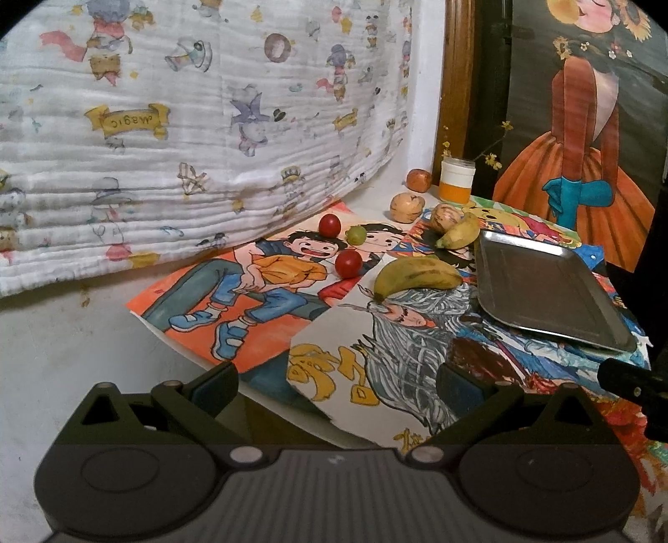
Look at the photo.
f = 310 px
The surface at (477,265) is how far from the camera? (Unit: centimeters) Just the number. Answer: 35.0
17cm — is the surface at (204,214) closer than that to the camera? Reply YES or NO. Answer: NO.
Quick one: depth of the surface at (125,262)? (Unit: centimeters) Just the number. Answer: 21.2
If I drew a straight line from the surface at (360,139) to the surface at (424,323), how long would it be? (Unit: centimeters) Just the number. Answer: 33.6
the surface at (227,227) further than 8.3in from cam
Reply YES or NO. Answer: YES.
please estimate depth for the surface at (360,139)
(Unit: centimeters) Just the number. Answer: 45.6
